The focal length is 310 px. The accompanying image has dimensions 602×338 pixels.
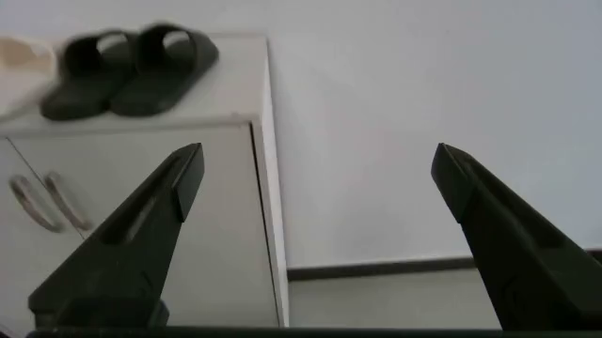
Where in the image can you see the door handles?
(28,204)

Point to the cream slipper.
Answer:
(17, 54)

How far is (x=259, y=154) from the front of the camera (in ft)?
1.29
